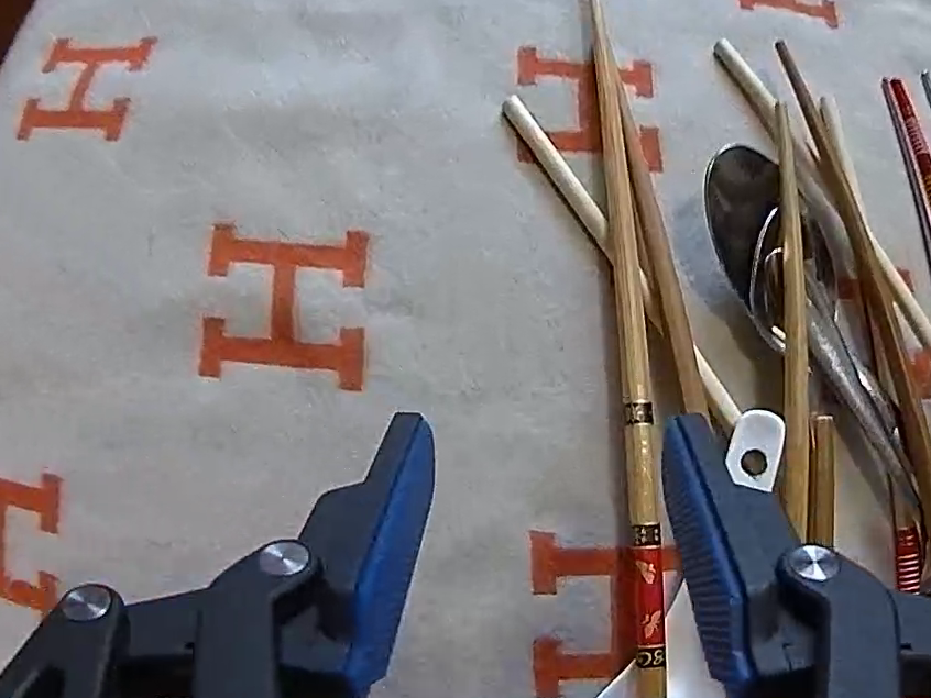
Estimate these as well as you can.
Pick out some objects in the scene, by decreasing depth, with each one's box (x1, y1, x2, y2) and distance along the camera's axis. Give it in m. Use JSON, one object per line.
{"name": "wooden chopstick", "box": [502, 96, 741, 434], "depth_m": 0.195}
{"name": "wooden chopstick", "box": [774, 102, 810, 541], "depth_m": 0.158}
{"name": "wooden chopstick", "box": [807, 414, 839, 549], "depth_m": 0.156}

